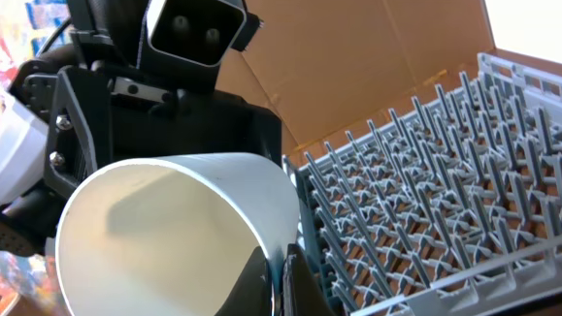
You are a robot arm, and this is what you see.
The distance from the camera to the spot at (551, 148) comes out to 0.502 metres.
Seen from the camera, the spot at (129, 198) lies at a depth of 0.114 metres.
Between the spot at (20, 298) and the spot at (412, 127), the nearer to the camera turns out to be the spot at (412, 127).
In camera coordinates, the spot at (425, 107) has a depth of 0.678 metres.
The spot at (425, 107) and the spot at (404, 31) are 0.275 metres apart.
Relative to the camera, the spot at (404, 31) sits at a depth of 0.834 metres.
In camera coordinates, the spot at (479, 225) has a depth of 0.451 metres.
